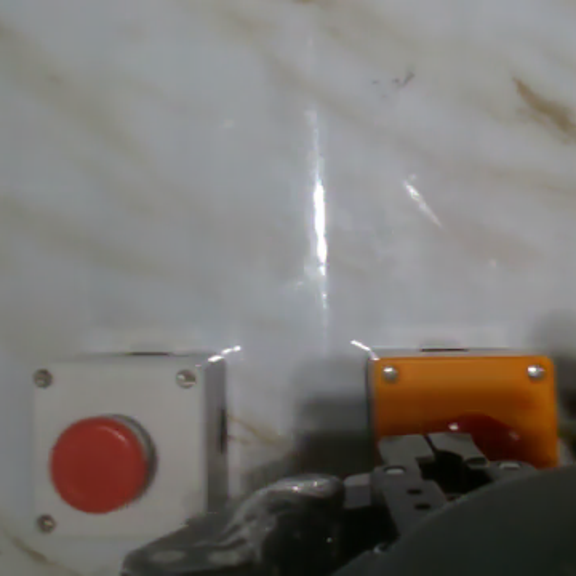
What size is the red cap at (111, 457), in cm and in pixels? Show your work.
Actual size ≈ 3.6 cm
Edge pixels: (55, 486), (145, 441)
Size in the image = √((145 - 55)² + (486 - 441)²) = 101 px
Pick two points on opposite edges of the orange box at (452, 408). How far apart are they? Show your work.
Actual size ≈ 7.4 cm
Edge pixels: (370, 408), (556, 408)
Size in the image = 556 - 370 = 186 px
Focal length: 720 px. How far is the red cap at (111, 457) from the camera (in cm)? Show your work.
Depth = focal length · actual size / size in the image = 720 · 3.6 / 101 = 25.7 cm
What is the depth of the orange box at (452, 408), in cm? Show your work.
Depth = focal length · actual size / size in the image = 720 · 7.4 / 186 = 28.6 cm
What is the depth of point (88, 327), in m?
0.364
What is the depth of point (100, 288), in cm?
36.4
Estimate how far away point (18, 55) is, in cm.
36.7
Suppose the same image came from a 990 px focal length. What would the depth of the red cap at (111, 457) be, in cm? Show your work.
Depth = focal length · actual size / size in the image = 990 · 3.6 / 101 = 35.3 cm
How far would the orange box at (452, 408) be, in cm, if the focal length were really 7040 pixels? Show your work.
Depth = focal length · actual size / size in the image = 7040 · 7.4 / 186 = 280.1 cm
